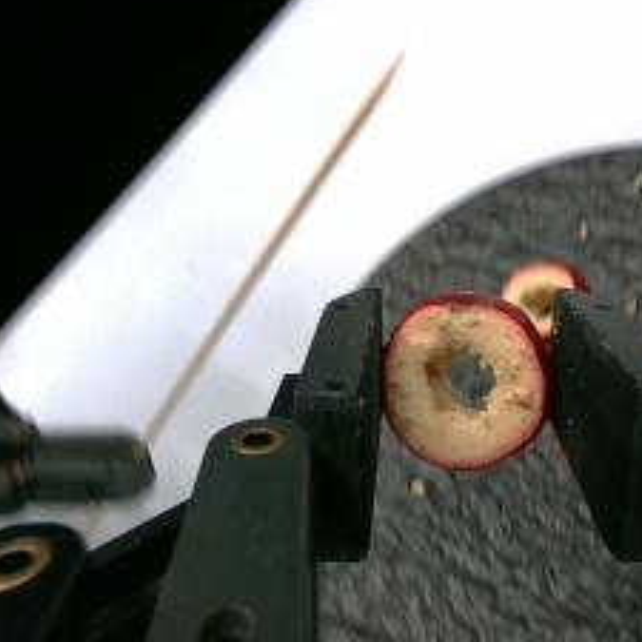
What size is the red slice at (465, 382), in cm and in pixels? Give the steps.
Real size ≈ 2.4 cm
Endpoints: (465, 295), (465, 469)
Size in pixels = 469 - 295 = 174 px
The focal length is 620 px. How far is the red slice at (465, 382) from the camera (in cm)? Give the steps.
Depth = focal length × real size / size in pixels = 620 × 2.4 / 174 = 8.6 cm
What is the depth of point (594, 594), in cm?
15.9
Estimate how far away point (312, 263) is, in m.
0.312
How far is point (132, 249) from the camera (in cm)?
43.0
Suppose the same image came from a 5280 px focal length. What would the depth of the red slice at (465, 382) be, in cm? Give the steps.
Depth = focal length × real size / size in pixels = 5280 × 2.4 / 174 = 72.8 cm
